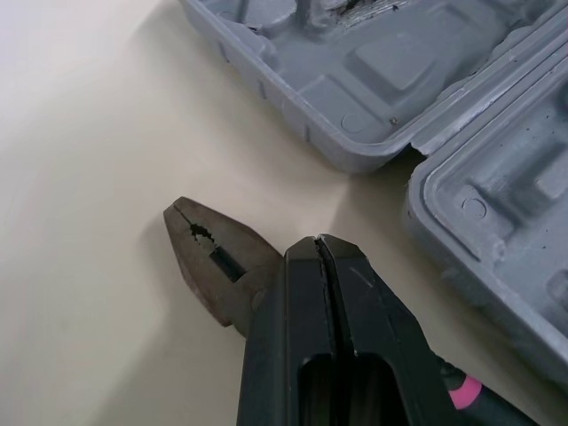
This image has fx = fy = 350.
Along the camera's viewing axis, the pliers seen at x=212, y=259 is 4.0 inches out.
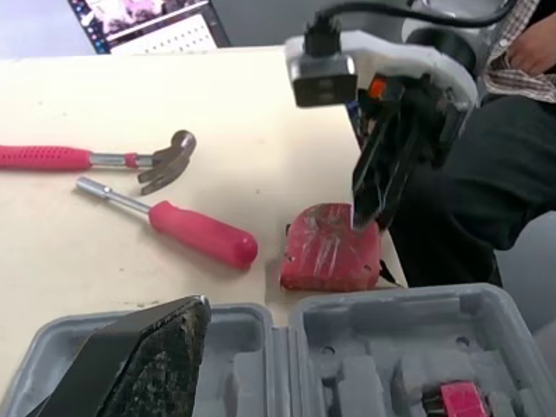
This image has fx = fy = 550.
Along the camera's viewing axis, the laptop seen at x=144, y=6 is 39.3 inches out.
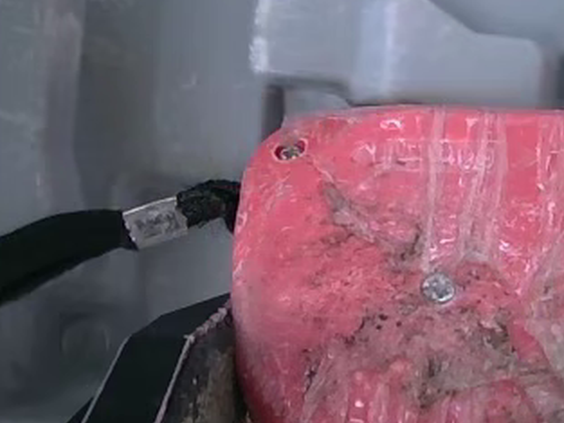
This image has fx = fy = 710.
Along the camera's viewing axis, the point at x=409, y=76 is 4.4 inches out.
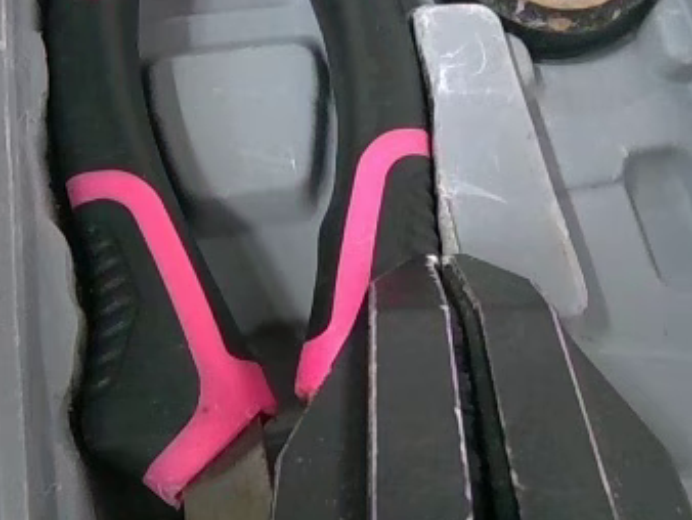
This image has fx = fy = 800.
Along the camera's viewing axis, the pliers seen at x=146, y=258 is 3.9 inches out.
